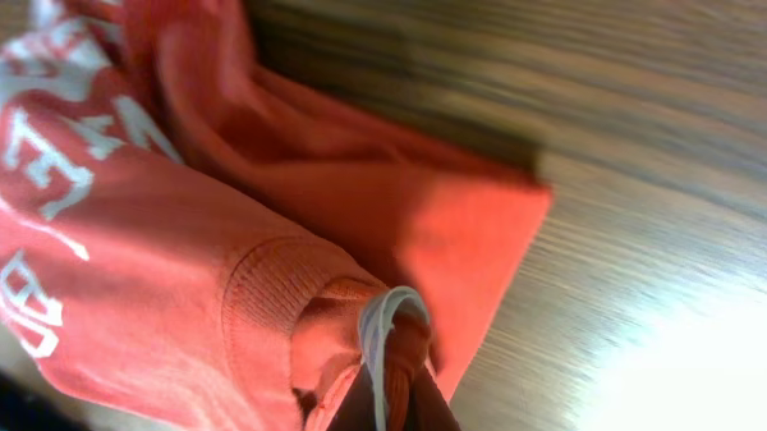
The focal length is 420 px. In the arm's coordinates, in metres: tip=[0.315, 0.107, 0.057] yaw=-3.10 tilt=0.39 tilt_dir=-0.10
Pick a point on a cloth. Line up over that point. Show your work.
Cloth: at (215, 206)
Spot straight below the gripper: (444, 292)
Gap right in the image ≈ -0.065 m
Gap up in the image ≈ 0.029 m
Image right, in the arm's axes = (cos(yaw), sin(yaw)) = (cos(-3.10), sin(-3.10)) = (-0.999, -0.042)
Image up, in the arm's axes = (-sin(yaw), cos(yaw)) = (0.042, -0.999)
Move = gap right × image right + gap up × image up = -0.065 × (-0.999, -0.042) + 0.029 × (0.042, -0.999) = (0.066, -0.026) m
Goal = tip + move = (0.315, 0.107) + (0.066, -0.026) = (0.381, 0.081) m
Length of the move = √(0.066² + (-0.026)²) = 0.071 m
Lined up before the move (within 0.02 m)? 0.071 ≥ 0.02, so no
